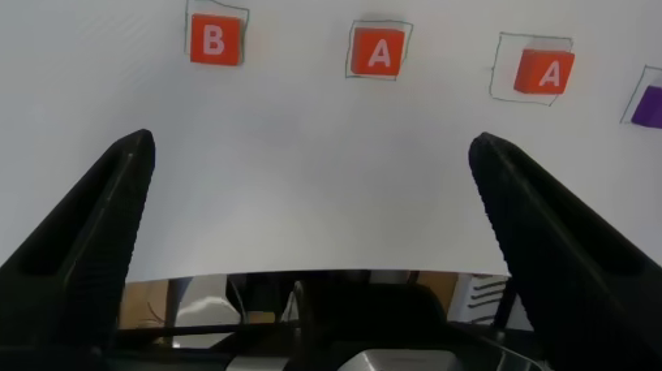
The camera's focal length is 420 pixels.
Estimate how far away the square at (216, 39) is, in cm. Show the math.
Real size ~ 3.0 cm
Edge pixels: (215, 65), (217, 15)
Size in pixels = sqrt((217 - 215)**2 + (65 - 15)**2) = 50 px
Distance from the camera = focal length * real size / size in pixels = 420 * 3.0 / 50 = 25.2 cm
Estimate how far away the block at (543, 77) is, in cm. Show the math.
Real size ~ 2.9 cm
Edge pixels: (543, 92), (545, 51)
Size in pixels = sqrt((545 - 543)**2 + (92 - 51)**2) = 41 px
Distance from the camera = focal length * real size / size in pixels = 420 * 2.9 / 41 = 29.7 cm
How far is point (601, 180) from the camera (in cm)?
35.0
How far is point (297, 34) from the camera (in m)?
0.28
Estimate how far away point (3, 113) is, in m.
0.28
